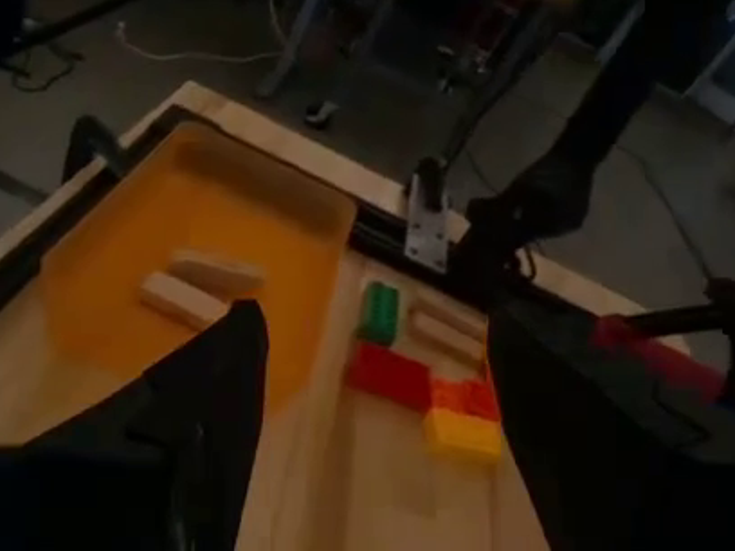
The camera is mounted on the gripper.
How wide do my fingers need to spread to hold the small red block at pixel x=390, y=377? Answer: About 4 centimeters
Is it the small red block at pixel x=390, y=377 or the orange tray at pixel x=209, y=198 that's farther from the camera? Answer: The orange tray
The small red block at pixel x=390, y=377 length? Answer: About 7 centimeters
